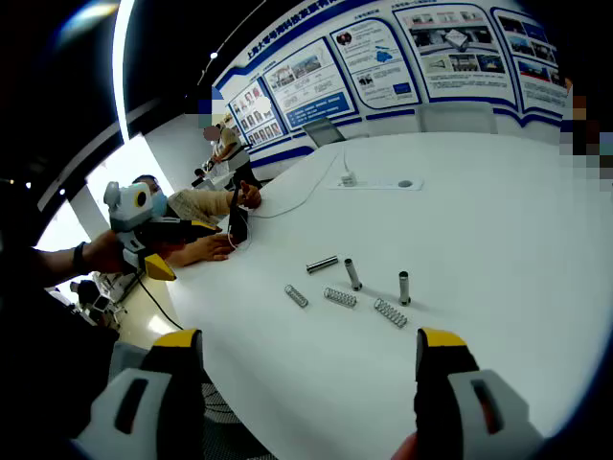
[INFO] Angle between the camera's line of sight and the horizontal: 30 deg
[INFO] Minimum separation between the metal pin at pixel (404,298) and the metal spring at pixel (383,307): 1.1 cm
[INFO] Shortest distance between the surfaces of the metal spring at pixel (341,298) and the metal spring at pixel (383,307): 2.7 cm
